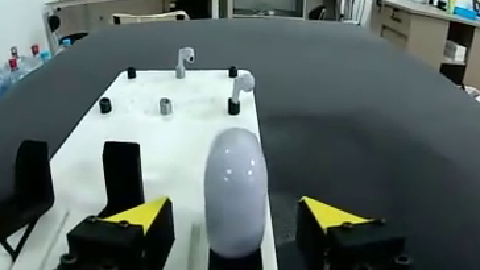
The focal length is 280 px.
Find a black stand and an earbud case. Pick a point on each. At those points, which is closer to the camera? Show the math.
Black stand: at (123, 167), depth ≈ 13.2 cm
Earbud case: at (235, 187), depth ≈ 8.9 cm
Depths: 8.9 < 13.2
Closer to the camera: earbud case
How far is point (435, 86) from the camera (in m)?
0.32
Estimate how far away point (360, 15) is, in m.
2.26
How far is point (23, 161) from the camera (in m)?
0.12
